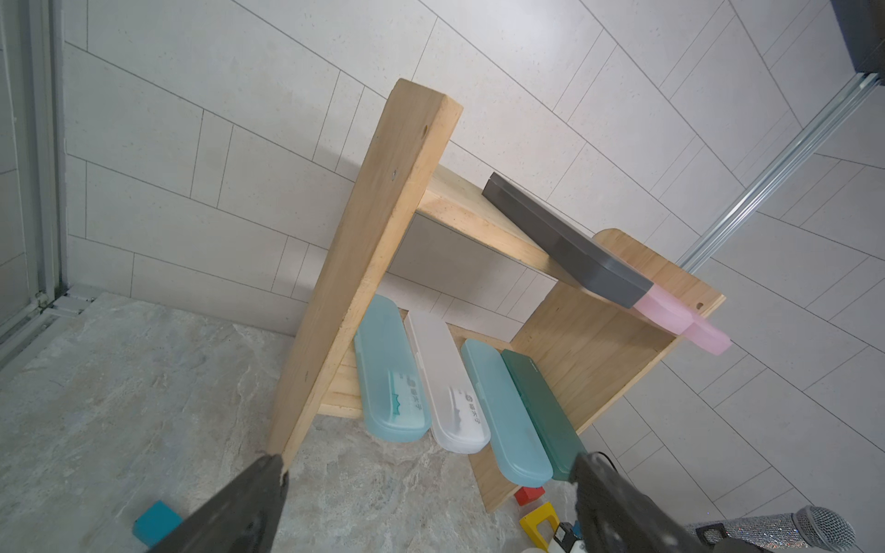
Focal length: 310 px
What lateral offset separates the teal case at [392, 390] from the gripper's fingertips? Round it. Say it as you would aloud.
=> left: four centimetres
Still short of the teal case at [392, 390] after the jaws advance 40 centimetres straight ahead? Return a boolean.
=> false
